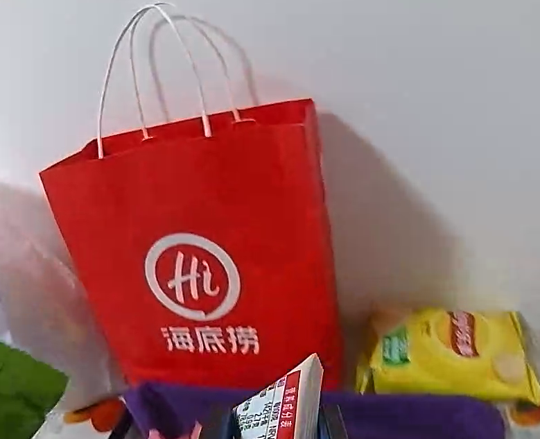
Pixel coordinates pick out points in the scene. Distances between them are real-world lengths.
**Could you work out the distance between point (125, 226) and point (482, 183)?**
Somewhere around 0.332 m.

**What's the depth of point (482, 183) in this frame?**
0.385 m from the camera.

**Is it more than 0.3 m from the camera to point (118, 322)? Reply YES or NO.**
YES

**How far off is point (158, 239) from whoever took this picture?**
I'd estimate 0.340 m.

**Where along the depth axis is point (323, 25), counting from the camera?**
I'd say 0.347 m.

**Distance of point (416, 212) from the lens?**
About 0.411 m from the camera.

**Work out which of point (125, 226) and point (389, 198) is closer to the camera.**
That would be point (125, 226).

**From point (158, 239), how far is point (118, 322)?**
I get 0.110 m.

